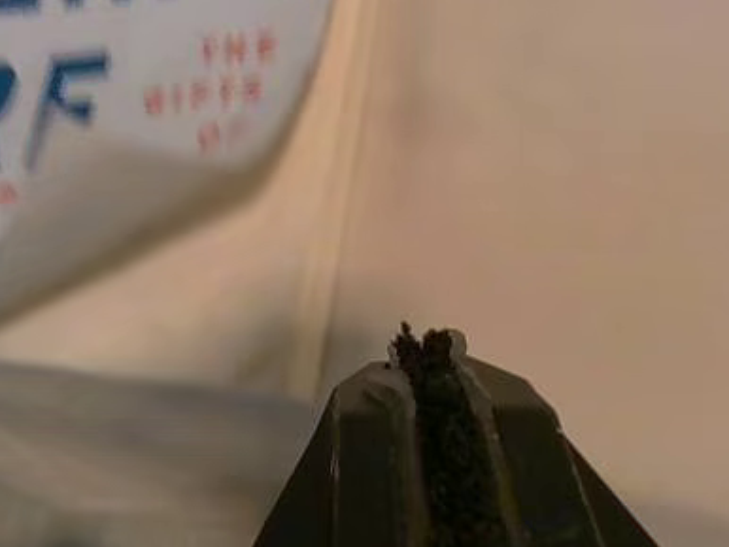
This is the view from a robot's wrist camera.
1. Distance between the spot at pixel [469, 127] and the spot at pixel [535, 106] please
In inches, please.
0.8 inches or so.
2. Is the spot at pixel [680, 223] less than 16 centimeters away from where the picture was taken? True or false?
False.
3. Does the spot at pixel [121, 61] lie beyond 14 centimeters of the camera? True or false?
True.
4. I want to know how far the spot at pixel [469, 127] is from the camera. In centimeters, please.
The spot at pixel [469, 127] sits about 23.2 centimeters away.
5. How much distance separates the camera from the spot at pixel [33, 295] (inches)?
Close to 8.7 inches.
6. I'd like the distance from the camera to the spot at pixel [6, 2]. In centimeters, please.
I'd say 27.1 centimeters.
